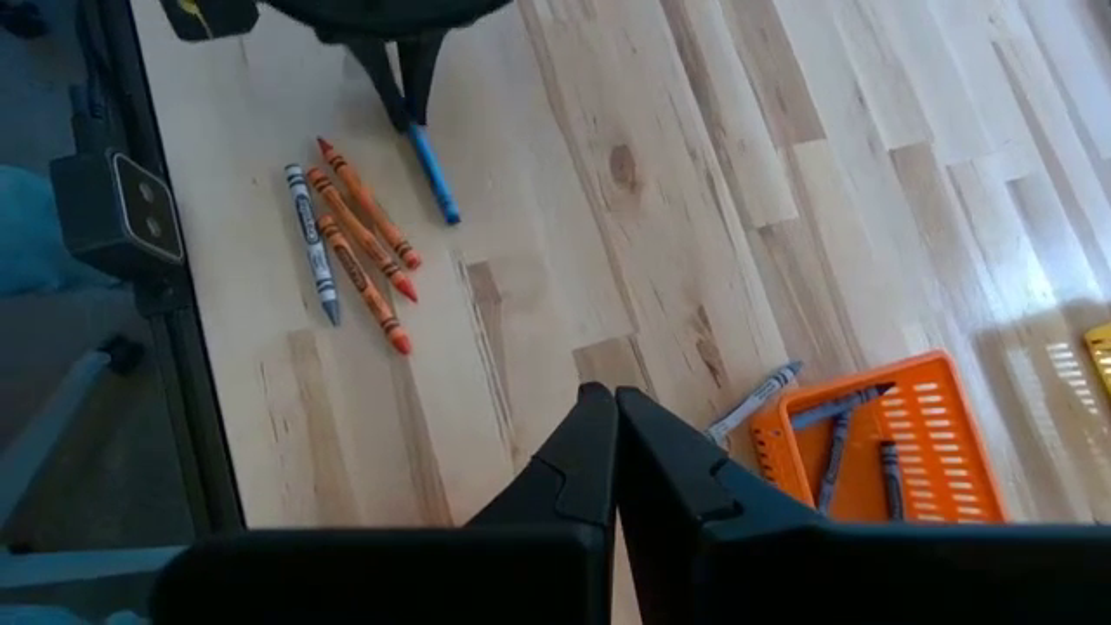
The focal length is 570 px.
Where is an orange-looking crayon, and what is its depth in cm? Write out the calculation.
Position in the image: (325, 224)
Edges: (321, 216), (408, 352)
Size in the image = sqrt((408 - 321)^2 + (352 - 216)^2) = 161 px
Real size ≈ 8.7 cm
Distance from the camera = focal length * real size / size in the image = 570 * 8.7 / 161 = 30.8 cm
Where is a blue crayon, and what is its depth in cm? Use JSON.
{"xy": [419, 138], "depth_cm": 32.4}
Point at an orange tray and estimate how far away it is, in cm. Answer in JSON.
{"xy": [920, 417], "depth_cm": 32.8}
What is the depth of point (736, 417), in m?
0.330
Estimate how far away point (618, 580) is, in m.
0.305
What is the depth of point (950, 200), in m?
0.402
